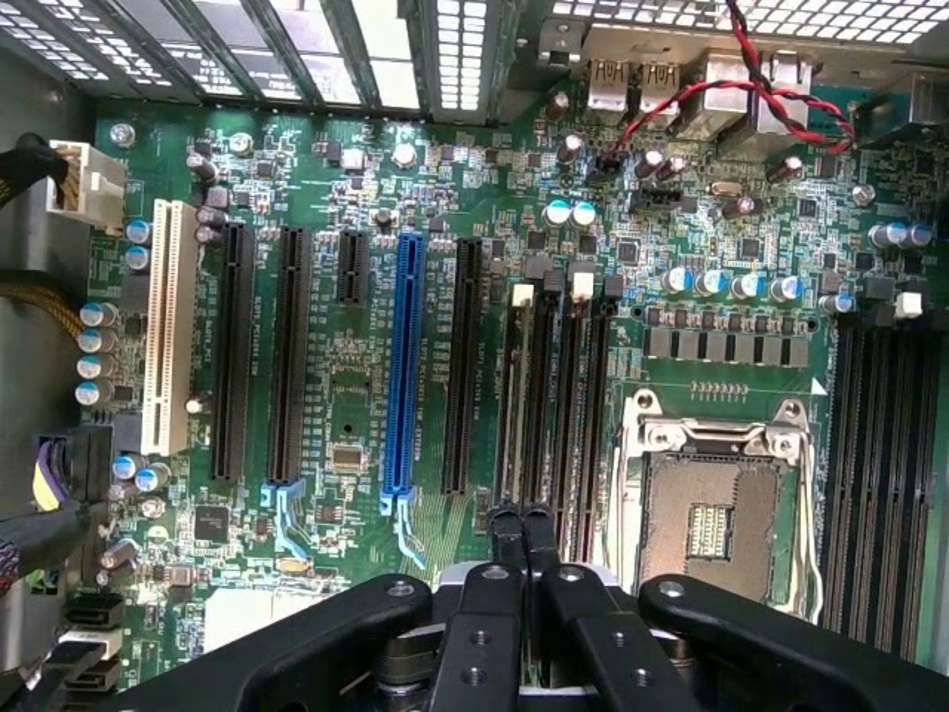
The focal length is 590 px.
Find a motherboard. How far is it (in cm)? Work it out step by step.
Position in the image: (380, 333)
Opposite edges: (82, 395), (839, 365)
Apparent span = sqrt((839 - 82)^2 + (395 - 365)^2) = 758 px
Real span: about 27.2 cm
Depth = focal length * real span / apparent span = 590 * 27.2 / 758 = 21.2 cm
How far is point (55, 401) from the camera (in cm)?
19.9
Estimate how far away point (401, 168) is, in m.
0.21
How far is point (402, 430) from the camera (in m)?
0.20
